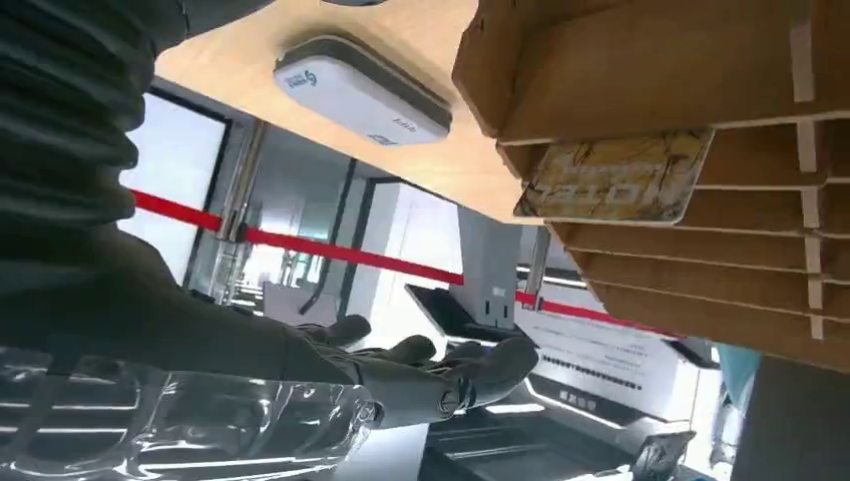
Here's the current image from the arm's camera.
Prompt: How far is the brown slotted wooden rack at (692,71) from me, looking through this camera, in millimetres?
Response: Estimated at 122 millimetres.

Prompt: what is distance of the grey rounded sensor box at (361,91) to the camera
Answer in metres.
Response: I'd estimate 0.297 metres.

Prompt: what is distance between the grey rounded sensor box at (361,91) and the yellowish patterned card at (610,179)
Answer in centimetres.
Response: Straight line: 21.6 centimetres.

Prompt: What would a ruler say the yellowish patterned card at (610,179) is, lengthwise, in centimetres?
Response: About 4.8 centimetres, I think.

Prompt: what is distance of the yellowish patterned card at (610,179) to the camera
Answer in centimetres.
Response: I'd estimate 12.4 centimetres.

